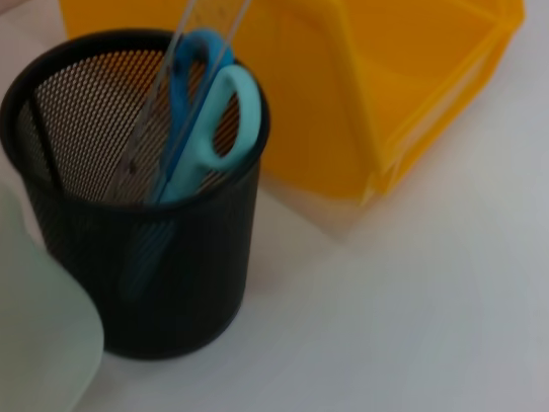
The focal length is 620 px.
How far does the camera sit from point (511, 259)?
Roughly 30.2 centimetres.
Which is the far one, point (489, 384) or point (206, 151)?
Point (489, 384).
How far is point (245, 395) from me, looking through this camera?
Roughly 24.6 centimetres.
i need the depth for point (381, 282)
Roughly 28.6 centimetres.
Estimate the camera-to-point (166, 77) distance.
Roughly 21.6 centimetres.
